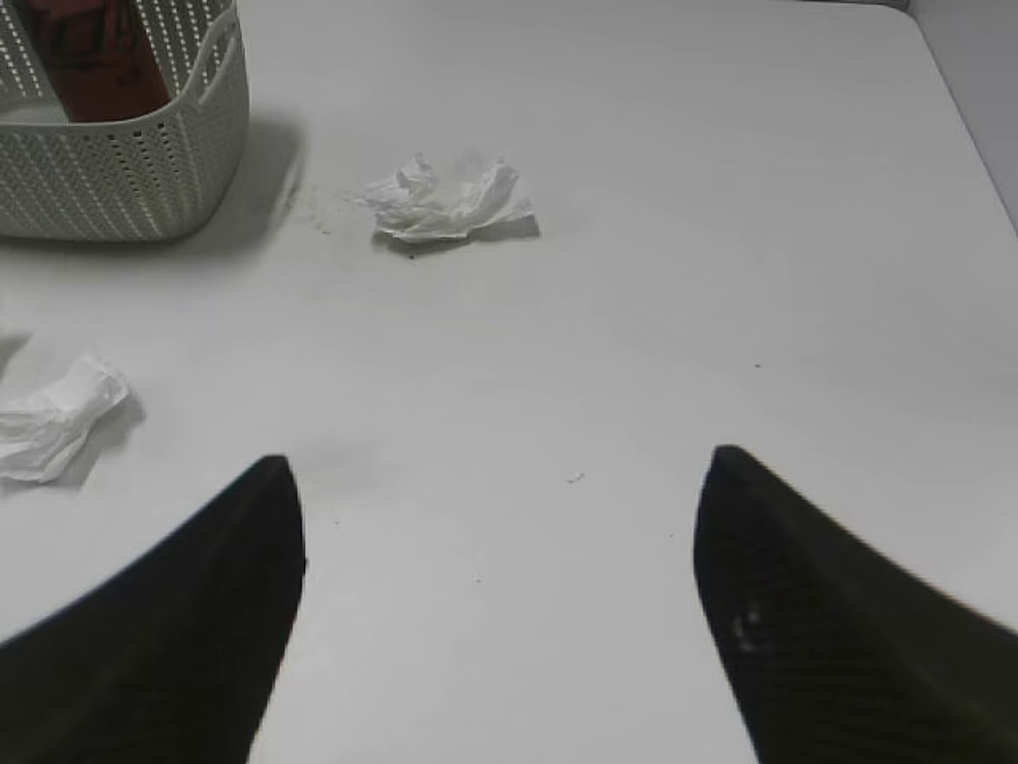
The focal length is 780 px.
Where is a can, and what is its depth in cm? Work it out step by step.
Position in the image: (96, 58)
Opposite edges: (47, 71), (143, 33)
Size in the image = √((143 - 47)² + (71 - 33)²) = 103 px
Physical size ≈ 5.0 cm
Distance from the camera = focal length · physical size / size in the image = 780 · 5.0 / 103 = 37.9 cm
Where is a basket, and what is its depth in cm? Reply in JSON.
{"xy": [129, 174], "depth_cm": 39.1}
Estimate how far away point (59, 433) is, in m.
0.355
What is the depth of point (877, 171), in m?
0.498
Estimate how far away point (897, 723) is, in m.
0.068
